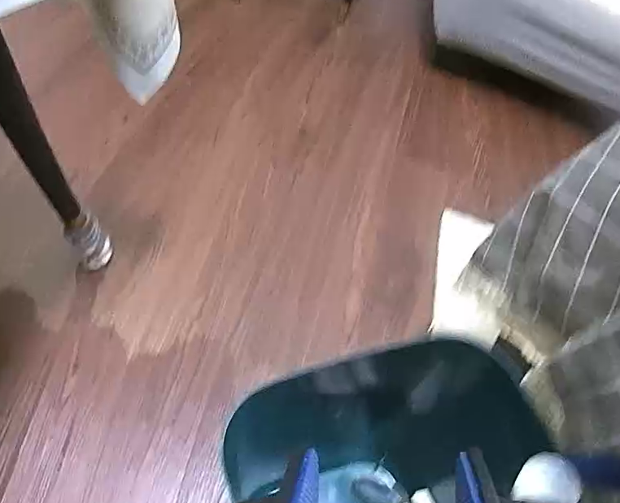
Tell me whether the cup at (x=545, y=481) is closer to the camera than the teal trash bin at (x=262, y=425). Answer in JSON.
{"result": true}
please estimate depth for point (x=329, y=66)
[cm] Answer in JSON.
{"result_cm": 110.0}
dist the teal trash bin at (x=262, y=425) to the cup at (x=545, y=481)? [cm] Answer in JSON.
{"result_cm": 21.1}
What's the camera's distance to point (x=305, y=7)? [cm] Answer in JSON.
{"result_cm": 128.8}
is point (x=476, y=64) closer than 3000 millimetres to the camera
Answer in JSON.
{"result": true}
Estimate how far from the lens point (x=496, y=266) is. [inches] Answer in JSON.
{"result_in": 17.3}
